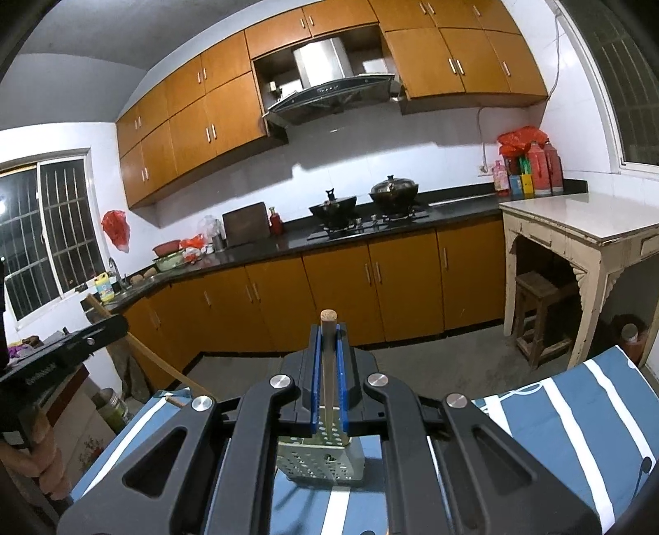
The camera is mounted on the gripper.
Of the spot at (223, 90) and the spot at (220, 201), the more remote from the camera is the spot at (220, 201).
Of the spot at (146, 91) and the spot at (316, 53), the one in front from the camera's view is the spot at (316, 53).
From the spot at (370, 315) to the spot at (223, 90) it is 182 centimetres.
